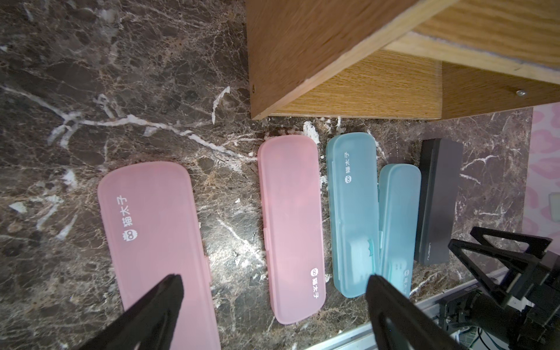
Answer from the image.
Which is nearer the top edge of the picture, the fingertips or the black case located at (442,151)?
The black case located at (442,151).
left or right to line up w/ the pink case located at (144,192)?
Left.
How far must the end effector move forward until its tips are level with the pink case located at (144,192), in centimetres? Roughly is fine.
Approx. 9 cm.
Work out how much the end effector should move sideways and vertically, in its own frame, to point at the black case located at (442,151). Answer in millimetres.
Right: 275 mm / down: 24 mm.
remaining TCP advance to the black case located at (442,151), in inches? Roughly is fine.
Approx. 9 in.
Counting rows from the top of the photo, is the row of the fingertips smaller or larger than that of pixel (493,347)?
Smaller.
